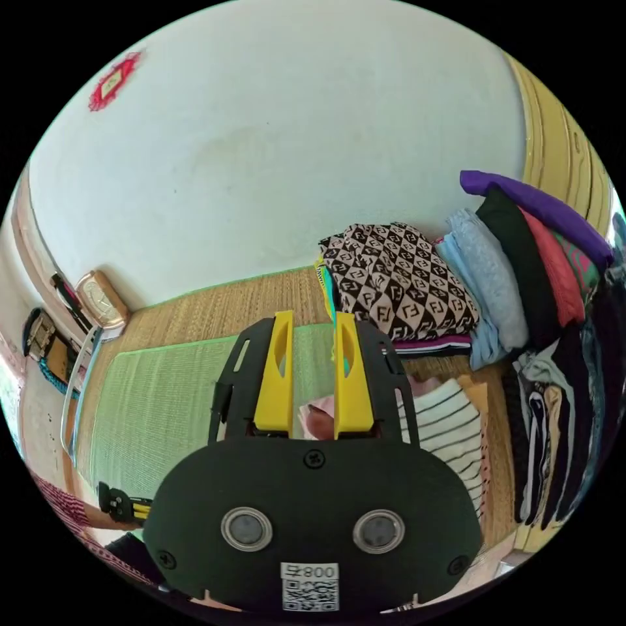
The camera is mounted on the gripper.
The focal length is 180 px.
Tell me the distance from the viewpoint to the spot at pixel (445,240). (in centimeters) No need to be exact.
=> It's 41 centimeters away.
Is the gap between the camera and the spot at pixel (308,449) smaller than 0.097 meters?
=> Yes.
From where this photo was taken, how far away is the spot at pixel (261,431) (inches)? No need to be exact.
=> It's roughly 2 inches from the lens.
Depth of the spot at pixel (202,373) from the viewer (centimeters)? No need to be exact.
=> 43 centimeters from the camera.
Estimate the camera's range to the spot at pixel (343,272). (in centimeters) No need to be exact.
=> Looks like 34 centimeters.
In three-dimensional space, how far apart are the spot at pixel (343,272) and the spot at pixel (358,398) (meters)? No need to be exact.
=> Looks like 0.30 meters.
